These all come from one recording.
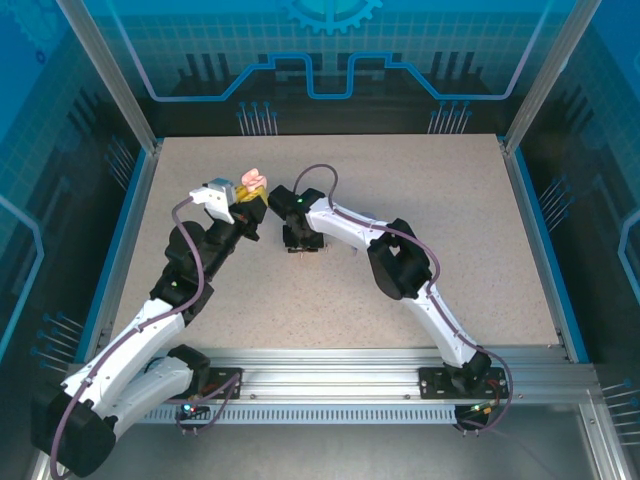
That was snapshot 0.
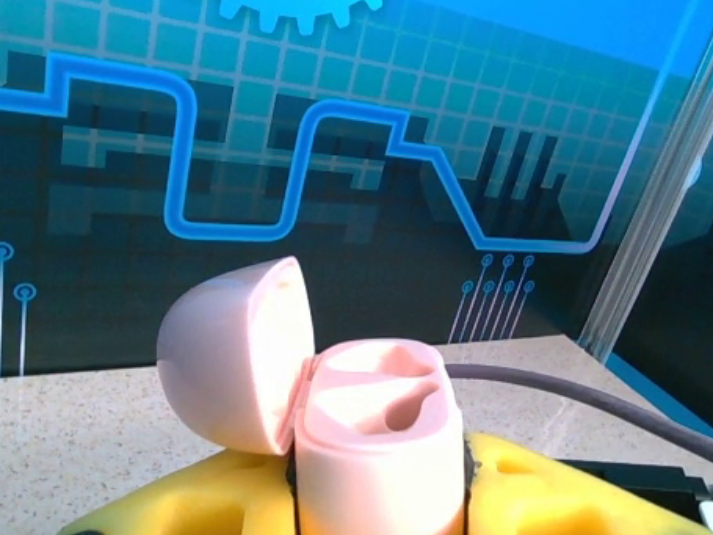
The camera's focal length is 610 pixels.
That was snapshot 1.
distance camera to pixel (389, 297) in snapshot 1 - 74.0 centimetres.
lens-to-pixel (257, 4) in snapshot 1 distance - 52.0 centimetres.
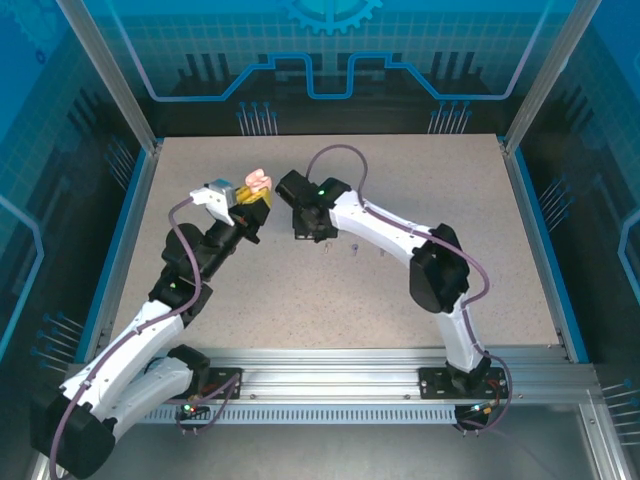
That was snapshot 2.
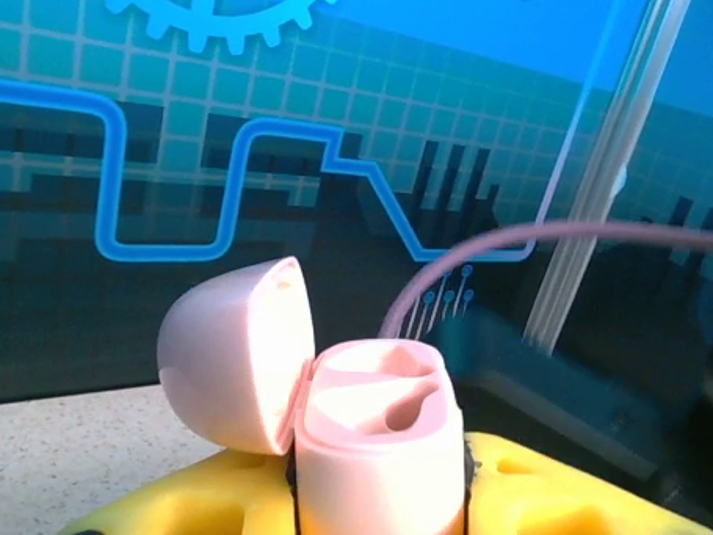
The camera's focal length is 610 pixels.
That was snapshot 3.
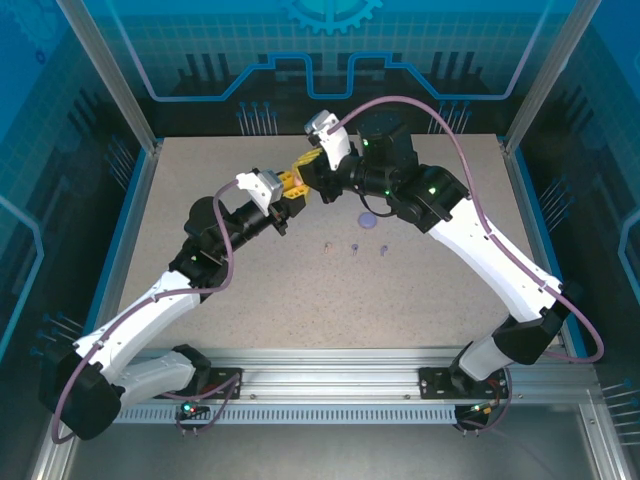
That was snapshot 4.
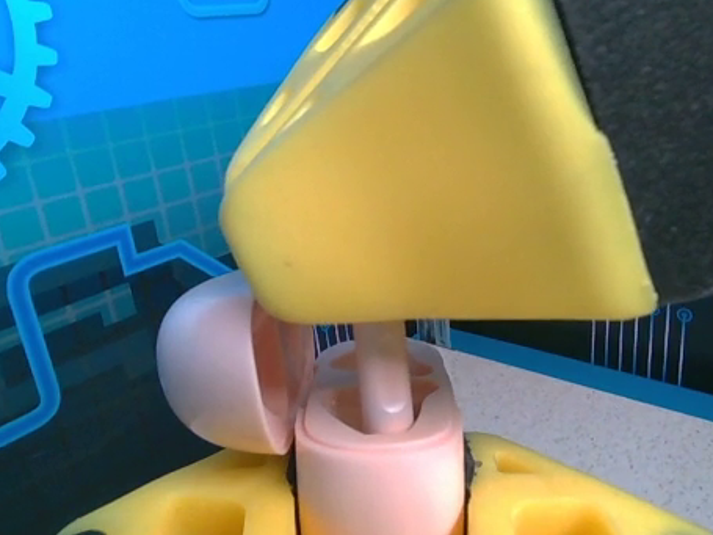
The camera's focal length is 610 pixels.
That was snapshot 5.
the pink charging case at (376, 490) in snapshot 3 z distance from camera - 6.5 centimetres.
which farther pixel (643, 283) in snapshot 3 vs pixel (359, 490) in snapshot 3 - Pixel (643, 283) in snapshot 3.
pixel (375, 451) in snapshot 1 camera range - 6.4 centimetres.
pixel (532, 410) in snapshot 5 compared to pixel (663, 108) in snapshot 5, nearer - Pixel (663, 108) in snapshot 5.
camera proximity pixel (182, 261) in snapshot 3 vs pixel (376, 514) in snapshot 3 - Pixel (376, 514) in snapshot 3.
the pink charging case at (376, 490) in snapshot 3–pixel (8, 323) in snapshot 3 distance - 58.0 centimetres.
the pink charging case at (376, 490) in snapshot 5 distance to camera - 6.4 centimetres.
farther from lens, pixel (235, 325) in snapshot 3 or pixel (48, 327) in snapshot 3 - Pixel (48, 327) in snapshot 3.
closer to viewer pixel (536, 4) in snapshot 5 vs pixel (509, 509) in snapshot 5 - Pixel (536, 4) in snapshot 5.
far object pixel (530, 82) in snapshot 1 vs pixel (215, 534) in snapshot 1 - Pixel (530, 82) in snapshot 1.
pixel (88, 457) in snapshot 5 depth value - 59.7 centimetres.
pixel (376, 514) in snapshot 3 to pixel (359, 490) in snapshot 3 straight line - 0.3 centimetres.
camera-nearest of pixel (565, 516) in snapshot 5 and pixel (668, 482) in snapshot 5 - Pixel (565, 516) in snapshot 5.
